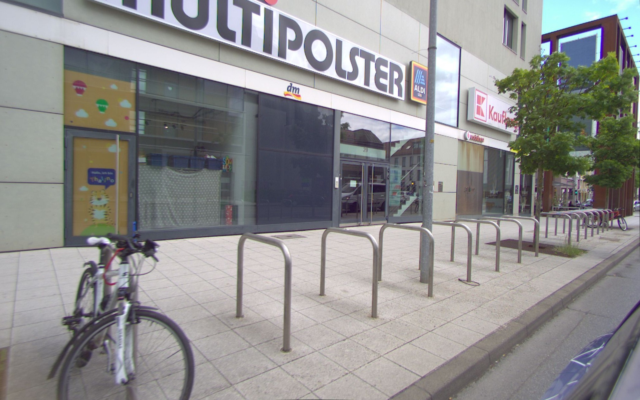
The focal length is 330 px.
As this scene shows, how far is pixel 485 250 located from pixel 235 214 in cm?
635

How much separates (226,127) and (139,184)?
309 centimetres

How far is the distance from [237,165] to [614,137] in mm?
18419

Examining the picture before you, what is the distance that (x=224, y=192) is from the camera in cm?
962

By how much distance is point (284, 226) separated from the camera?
9378 millimetres

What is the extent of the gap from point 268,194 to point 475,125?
497 inches

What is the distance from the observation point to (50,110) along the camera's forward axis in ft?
19.7

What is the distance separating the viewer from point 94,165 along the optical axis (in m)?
6.38

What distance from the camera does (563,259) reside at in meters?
7.08

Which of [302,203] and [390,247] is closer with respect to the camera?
[390,247]

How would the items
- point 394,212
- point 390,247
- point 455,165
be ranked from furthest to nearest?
point 455,165 → point 394,212 → point 390,247

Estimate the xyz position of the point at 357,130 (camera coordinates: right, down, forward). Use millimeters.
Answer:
(2120, -3183, 16773)

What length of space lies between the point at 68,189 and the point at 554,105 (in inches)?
447

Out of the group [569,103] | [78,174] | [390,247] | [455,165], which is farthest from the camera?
[455,165]

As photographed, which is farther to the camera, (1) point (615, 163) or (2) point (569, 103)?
(1) point (615, 163)

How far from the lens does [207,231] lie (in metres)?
7.93

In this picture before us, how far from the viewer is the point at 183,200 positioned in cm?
813

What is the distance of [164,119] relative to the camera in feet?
33.0

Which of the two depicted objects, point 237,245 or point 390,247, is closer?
point 237,245

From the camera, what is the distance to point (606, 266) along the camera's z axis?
665 cm

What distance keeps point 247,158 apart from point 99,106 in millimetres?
3404

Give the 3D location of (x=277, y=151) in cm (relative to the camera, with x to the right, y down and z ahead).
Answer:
(-105, -119, 922)

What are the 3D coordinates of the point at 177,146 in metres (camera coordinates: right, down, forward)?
(-4.31, -1.48, 10.34)
